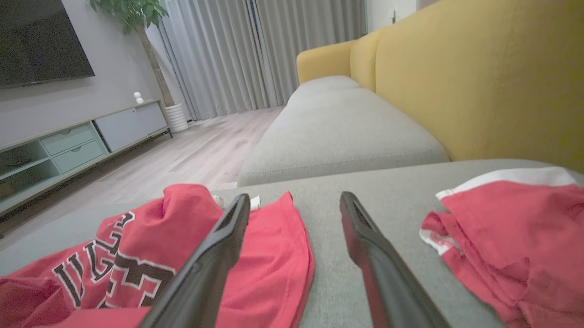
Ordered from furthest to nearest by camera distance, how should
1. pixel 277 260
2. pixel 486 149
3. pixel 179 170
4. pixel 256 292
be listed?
pixel 179 170
pixel 486 149
pixel 277 260
pixel 256 292

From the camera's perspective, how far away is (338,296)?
0.20 meters

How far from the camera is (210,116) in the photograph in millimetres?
3747

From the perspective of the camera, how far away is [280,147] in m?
0.67

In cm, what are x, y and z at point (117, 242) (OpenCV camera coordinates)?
(-18.2, 6.3, 23.1)

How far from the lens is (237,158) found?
1.71m

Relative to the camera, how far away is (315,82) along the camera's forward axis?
85.59 inches

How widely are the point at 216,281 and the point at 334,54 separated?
9.093 feet

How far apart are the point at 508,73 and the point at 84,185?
2.62m

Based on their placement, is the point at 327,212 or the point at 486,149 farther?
the point at 486,149

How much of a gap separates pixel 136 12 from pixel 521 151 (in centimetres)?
366.8

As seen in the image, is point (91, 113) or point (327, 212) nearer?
point (327, 212)

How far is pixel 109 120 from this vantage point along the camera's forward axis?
2.06 m

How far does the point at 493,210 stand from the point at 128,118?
285.0 cm

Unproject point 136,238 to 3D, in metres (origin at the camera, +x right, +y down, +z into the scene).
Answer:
(-0.146, 0.053, 0.208)

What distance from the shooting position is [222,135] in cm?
248.9

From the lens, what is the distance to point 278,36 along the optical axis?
3.14 metres

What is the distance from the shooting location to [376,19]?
7.743 feet

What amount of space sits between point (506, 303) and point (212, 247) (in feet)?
0.69

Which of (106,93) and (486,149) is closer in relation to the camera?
(486,149)

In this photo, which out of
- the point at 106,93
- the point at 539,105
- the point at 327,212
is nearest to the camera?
the point at 327,212

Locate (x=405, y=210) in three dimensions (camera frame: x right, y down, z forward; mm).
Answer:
(144, 36, 286)

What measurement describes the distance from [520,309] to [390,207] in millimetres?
160
